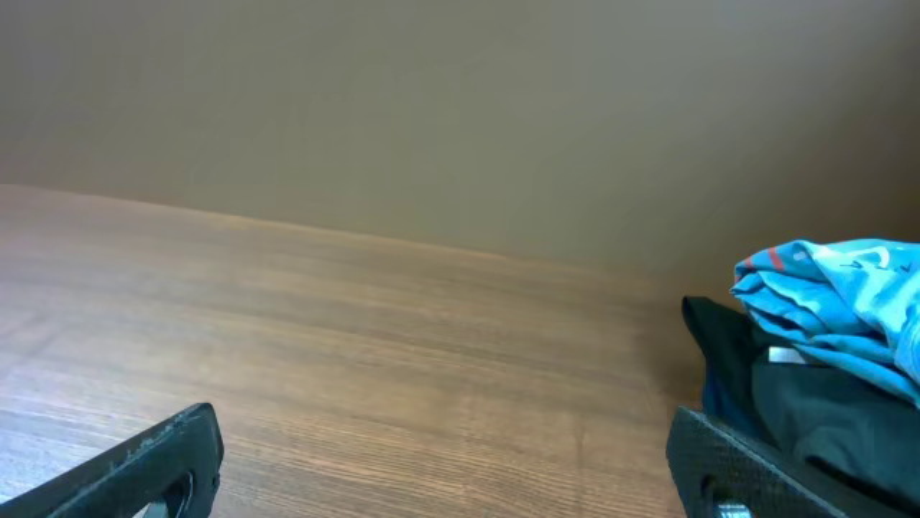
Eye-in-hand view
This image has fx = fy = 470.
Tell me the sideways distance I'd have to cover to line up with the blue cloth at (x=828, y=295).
right by 0.258m
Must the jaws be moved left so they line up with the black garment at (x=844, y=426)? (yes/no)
no
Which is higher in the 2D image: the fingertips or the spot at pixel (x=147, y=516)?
the fingertips
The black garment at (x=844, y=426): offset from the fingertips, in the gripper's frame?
right by 0.209m / down by 0.115m / forward by 0.118m
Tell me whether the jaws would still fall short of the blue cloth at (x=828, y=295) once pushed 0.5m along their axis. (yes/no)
no
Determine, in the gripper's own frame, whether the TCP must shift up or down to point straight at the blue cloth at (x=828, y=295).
down
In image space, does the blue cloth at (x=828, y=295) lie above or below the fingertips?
above
